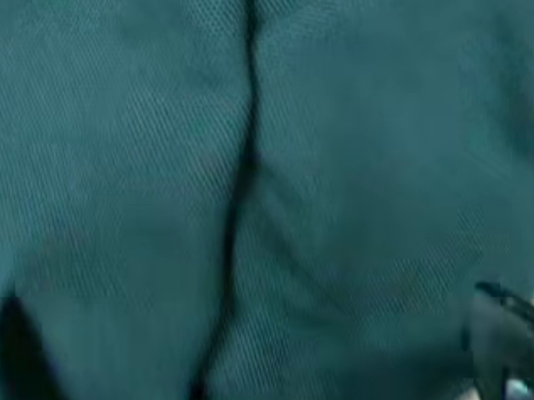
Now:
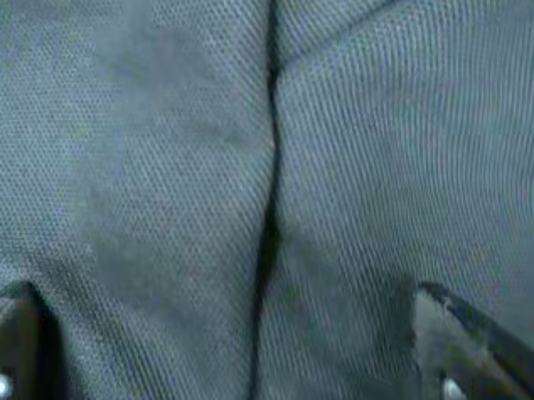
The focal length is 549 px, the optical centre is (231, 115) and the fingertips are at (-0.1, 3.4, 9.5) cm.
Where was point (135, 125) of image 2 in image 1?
[131, 79]
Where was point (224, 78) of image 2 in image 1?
[210, 36]
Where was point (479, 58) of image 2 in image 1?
[425, 17]
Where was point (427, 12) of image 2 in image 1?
out of view
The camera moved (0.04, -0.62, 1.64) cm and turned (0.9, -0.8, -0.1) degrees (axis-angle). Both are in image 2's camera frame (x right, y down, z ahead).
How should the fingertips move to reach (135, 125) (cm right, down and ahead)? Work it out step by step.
Match in image 1: (131, 79)
Lens distortion: small
With the camera's turn undone = (131, 79) rotated by (-0.9, 0.8, 0.1) degrees = (139, 88)
Shift in y = 88 - 125 = -37 px
Pixels from centre = 88 - 115 = -27 px
Depth = (focal length · move down - pixels from centre · move ahead) / shift = (549 · (-0.62) - (-27) · 1.64) / (-37) = (-340.38 - (-44.28)) / (-37) = -296.1 / (-37) = 8.0 cm
Right of the camera = (x - centre x) · depth / focal length = (135 - 231) · 8.0 / 549 = -1.4 cm
Down from the camera = (y - centre y) · depth / focal length = (125 - 115) · 8.0 / 549 = 0.1 cm
From the fingertips = (right, down, depth) - fingertips = (-1.4, 0.1, 8.0) - (-0.1, 3.4, 9.5) = (-1.3, -3.3, -1.5) cm
Between the fingers? no
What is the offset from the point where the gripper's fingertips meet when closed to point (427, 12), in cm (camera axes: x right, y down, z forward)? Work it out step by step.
Match in image 1: out of view, so can't triangulate
Depth ≈ 8.6 cm
Right of the camera = (x - centre x) · depth / focal length = (427 - 231) · 8.6 / 549 = 3.1 cm
Down from the camera = (y - centre y) · depth / focal length = (12 - 115) · 8.6 / 549 = -1.6 cm
From the fingertips = (right, down, depth) - fingertips = (3.1, -1.6, 8.6) - (-0.1, 3.4, 9.5) = (3.2, -5.0, -0.9) cm
Between the fingers? no
